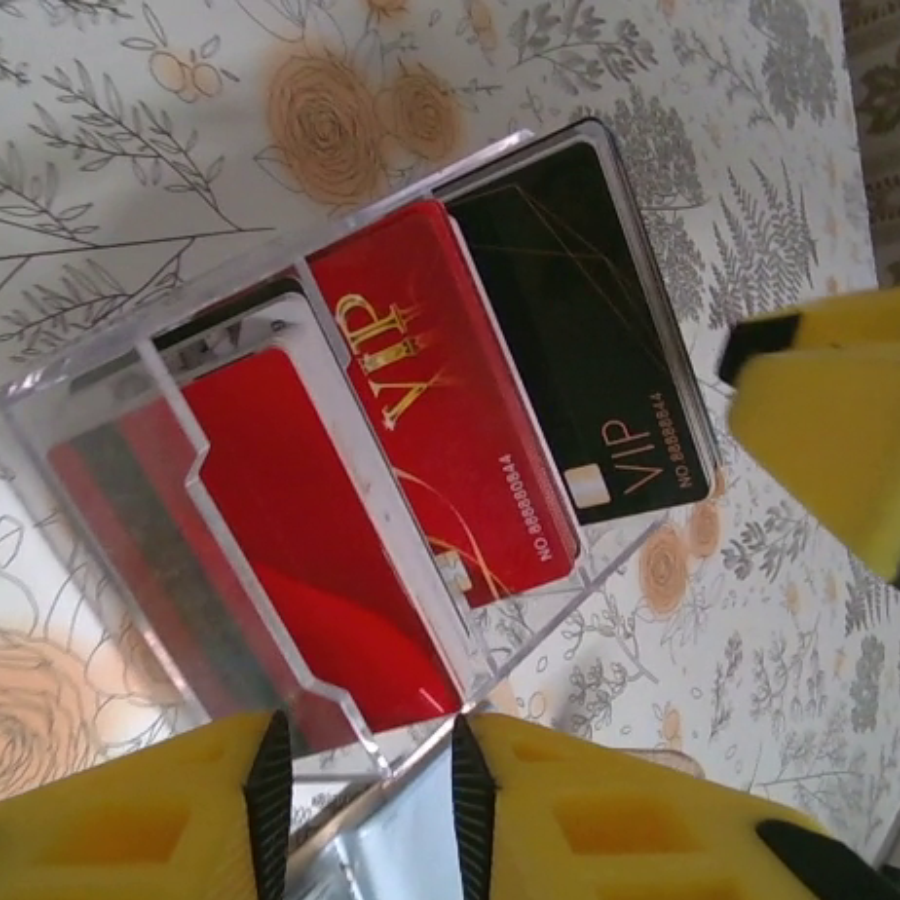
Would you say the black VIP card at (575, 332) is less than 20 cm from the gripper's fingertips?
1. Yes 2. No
1
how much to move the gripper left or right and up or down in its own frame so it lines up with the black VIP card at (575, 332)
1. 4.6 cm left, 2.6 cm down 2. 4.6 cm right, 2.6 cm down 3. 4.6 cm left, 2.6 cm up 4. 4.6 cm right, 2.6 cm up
4
